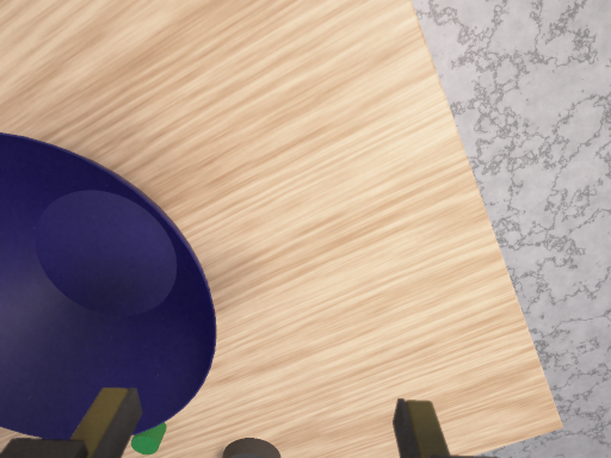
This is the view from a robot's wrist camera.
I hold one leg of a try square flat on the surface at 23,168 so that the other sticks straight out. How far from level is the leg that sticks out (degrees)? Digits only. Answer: 35
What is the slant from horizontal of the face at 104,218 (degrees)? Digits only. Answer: 0
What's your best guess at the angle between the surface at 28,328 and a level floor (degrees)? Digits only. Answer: 54
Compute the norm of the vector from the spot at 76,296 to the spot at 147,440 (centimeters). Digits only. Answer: 18
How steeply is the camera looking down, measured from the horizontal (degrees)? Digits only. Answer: 68
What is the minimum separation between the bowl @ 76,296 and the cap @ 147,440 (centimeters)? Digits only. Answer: 10
